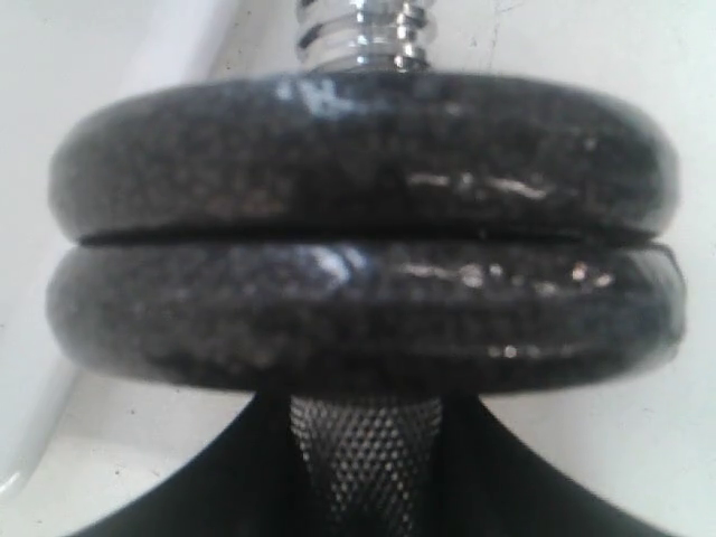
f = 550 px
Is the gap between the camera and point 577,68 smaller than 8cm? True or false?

False

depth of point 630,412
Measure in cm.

15.8cm

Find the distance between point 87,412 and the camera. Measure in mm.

147mm

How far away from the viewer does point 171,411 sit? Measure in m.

0.150m

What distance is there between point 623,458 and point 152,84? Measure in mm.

167mm

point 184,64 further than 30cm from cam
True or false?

False

